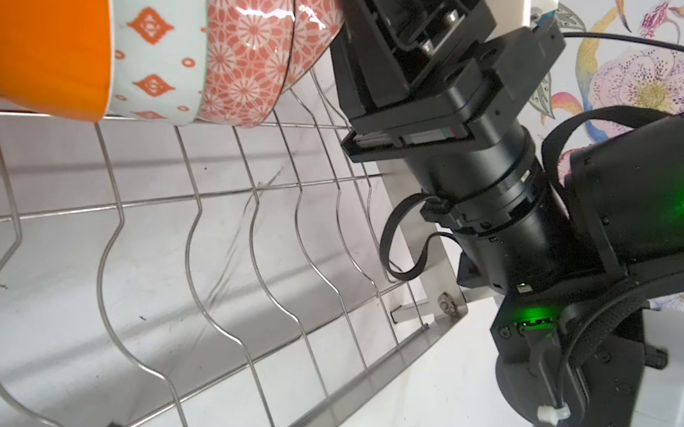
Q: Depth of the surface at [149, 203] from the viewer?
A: 22.6 cm, roughly.
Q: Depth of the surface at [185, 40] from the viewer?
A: 14.2 cm, roughly.
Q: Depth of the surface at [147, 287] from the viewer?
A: 21.2 cm, roughly.
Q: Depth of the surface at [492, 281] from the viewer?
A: 23.2 cm, roughly.
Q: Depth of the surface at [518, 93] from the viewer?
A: 16.1 cm, roughly.
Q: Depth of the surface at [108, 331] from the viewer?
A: 18.9 cm, roughly.
